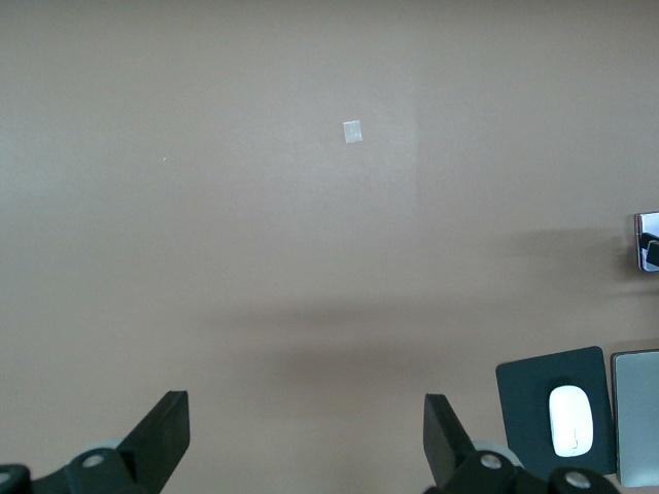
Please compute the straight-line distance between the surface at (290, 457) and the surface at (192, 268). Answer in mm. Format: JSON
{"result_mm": 334}
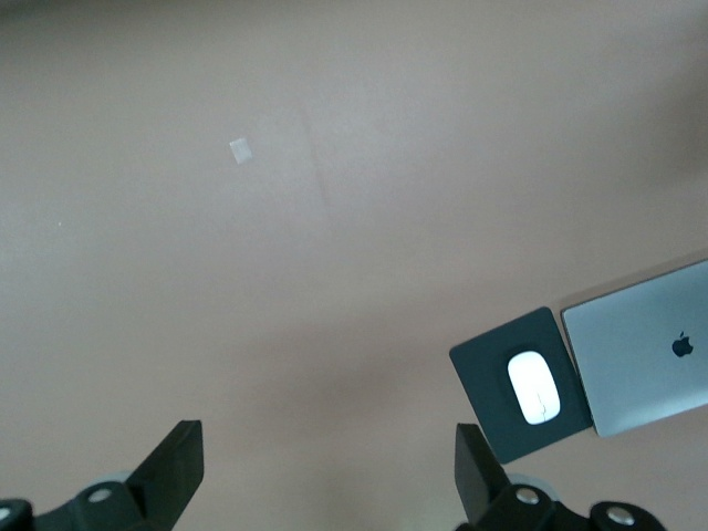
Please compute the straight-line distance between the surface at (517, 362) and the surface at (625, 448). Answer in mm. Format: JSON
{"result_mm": 231}
